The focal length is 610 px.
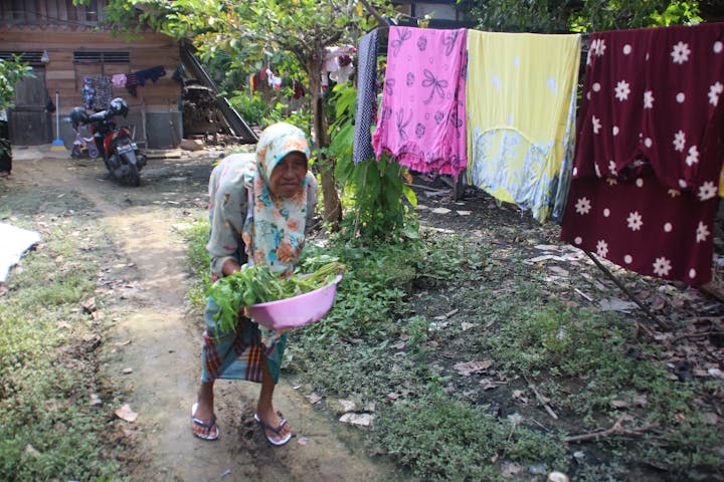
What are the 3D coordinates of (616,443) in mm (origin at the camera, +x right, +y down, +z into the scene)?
(1320, 1049, 3166)

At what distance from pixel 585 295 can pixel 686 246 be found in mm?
1814

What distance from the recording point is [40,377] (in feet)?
12.4

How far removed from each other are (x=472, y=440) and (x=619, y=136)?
6.02 feet

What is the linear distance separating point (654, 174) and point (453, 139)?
62.6 inches

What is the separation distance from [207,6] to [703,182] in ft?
16.0

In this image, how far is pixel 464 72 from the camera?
4.39 metres

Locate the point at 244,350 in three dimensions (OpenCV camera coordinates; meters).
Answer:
(-0.63, 0.59, 3.27)

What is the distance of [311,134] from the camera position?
7.55 metres

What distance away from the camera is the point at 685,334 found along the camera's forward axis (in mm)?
4277

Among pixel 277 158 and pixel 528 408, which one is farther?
pixel 528 408

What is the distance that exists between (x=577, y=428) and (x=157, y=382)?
2.57 meters

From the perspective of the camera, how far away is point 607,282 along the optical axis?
17.3ft

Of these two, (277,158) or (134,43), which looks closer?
(277,158)

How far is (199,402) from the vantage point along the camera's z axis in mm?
3365

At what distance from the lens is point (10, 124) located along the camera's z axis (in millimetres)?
13125

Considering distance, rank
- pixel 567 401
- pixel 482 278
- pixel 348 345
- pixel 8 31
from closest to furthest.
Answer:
pixel 567 401 → pixel 348 345 → pixel 482 278 → pixel 8 31

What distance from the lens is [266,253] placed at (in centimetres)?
298

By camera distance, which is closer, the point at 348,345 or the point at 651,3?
the point at 348,345

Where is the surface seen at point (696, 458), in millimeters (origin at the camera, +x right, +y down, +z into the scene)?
(1609, 1048, 2943)

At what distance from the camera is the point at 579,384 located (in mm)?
3732

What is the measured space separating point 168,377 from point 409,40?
3013mm

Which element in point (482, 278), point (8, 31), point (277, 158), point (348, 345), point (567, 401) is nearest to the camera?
point (277, 158)
